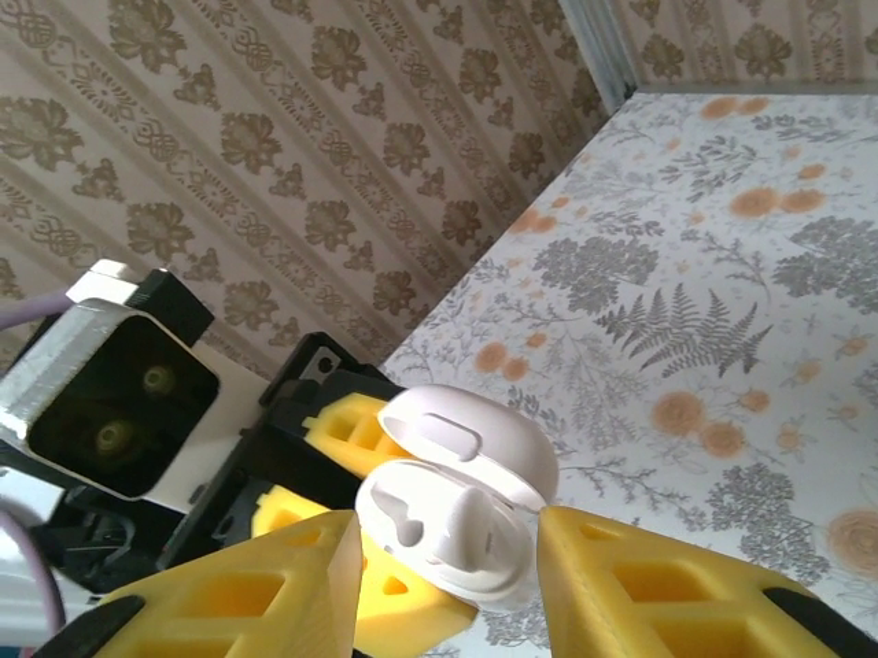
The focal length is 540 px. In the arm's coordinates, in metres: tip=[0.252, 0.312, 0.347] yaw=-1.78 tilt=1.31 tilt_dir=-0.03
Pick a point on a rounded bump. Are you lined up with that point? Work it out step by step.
Rounded bump: pixel (469, 528)
Where the gripper would land if lowered straight down: (512, 576)
Error right in the image: about -0.005 m
Error up in the image: about 0.009 m
Image right, in the arm's axes = (cos(yaw), sin(yaw)) = (cos(-1.78), sin(-1.78)) = (-0.208, -0.978)
Image up, in the arm's axes = (-sin(yaw), cos(yaw)) = (0.978, -0.208)
Move = error right * image right + error up * image up = -0.005 * (-0.208, -0.978) + 0.009 * (0.978, -0.208) = (0.010, 0.003) m
New position = tip + move = (0.252, 0.312) + (0.010, 0.003) = (0.262, 0.315) m
Distance to move = sqrt(0.010^2 + 0.003^2) = 0.010 m
Lined up (within 0.02 m)? 0.010 < 0.02, so yes
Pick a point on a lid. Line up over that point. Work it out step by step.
Lid: pixel (473, 436)
Where the gripper would land if lowered straight down: (512, 576)
Error right in the image: about 0.004 m
Error up in the image: about 0.021 m
Image right, in the arm's axes = (cos(yaw), sin(yaw)) = (cos(-1.78), sin(-1.78)) = (-0.208, -0.978)
Image up, in the arm's axes = (-sin(yaw), cos(yaw)) = (0.978, -0.208)
Move = error right * image right + error up * image up = 0.004 * (-0.208, -0.978) + 0.021 * (0.978, -0.208) = (0.020, -0.008) m
New position = tip + move = (0.252, 0.312) + (0.020, -0.008) = (0.272, 0.304) m
Distance to move = sqrt(0.020^2 + (-0.008)^2) = 0.022 m
Lined up before the move (within 0.02 m)? 0.022 >= 0.02, so no
